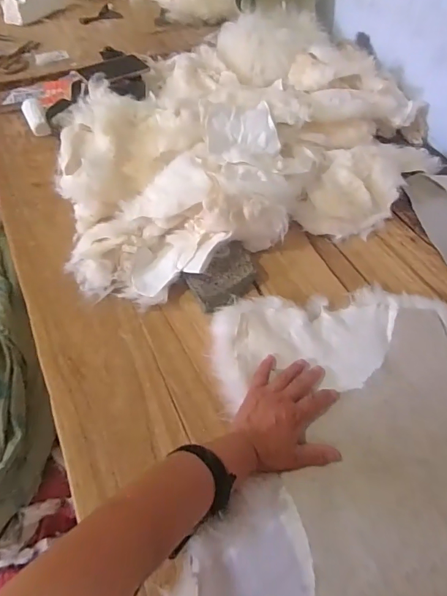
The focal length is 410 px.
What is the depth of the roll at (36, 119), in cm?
99.9
